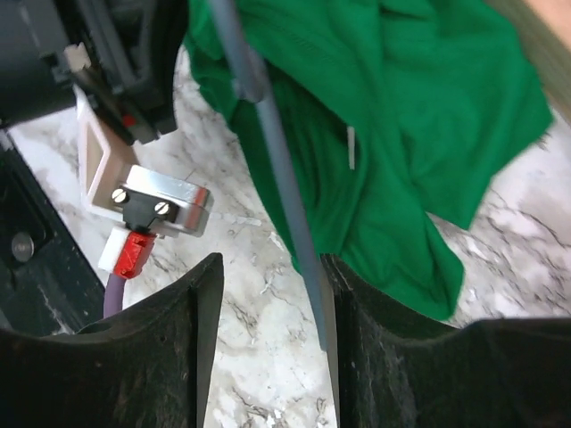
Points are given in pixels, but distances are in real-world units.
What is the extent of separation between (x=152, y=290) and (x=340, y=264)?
0.859 ft

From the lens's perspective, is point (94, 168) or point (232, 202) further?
point (232, 202)

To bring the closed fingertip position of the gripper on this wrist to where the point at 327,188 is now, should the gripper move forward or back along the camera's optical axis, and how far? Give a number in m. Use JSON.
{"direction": "forward", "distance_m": 0.120}

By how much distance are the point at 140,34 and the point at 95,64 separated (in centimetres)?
2.3

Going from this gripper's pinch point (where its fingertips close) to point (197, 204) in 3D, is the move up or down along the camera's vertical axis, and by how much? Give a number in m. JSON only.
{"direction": "up", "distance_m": 0.023}

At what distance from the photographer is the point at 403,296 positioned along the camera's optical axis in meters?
0.259

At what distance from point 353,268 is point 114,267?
0.593ft

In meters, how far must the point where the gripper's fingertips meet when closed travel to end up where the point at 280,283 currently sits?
0.156

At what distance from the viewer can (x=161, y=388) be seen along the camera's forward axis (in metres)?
0.072

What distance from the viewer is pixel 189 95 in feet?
1.029

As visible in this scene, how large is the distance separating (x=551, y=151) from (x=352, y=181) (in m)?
0.139

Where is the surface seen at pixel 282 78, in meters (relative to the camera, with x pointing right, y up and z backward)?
(-0.003, 0.100, -0.254)

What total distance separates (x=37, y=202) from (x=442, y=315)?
401mm

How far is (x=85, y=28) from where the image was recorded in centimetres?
14.2

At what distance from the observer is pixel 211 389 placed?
32.3 cm

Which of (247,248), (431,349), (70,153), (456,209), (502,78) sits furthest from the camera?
(70,153)

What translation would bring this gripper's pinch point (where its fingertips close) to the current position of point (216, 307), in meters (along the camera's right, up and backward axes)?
(-0.019, -0.015, 0.022)

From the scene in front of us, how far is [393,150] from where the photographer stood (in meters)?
0.254

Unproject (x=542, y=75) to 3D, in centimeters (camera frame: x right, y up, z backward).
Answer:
(16.8, 9.2, -22.8)

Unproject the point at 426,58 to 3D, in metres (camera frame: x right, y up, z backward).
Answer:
(0.097, 0.110, -0.244)

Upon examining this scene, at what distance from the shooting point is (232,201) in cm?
30.8

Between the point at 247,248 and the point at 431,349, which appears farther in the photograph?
the point at 247,248

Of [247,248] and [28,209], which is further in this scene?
[28,209]

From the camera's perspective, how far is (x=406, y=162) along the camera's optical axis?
0.257m

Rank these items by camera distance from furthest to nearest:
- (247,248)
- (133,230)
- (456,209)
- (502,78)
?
1. (247,248)
2. (456,209)
3. (502,78)
4. (133,230)

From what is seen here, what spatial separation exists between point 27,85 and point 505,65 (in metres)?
0.262

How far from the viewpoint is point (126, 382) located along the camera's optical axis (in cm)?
5.7
